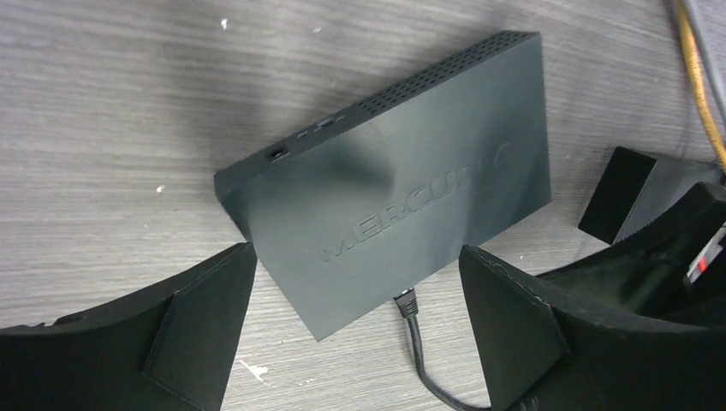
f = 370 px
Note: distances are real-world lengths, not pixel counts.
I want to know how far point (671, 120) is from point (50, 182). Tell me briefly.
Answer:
Roughly 37.5 centimetres.
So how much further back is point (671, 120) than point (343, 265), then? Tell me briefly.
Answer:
8.9 centimetres behind.
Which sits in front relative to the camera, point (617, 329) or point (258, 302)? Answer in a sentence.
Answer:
Point (617, 329) is closest.
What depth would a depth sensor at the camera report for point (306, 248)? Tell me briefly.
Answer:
Maybe 16.8 centimetres.
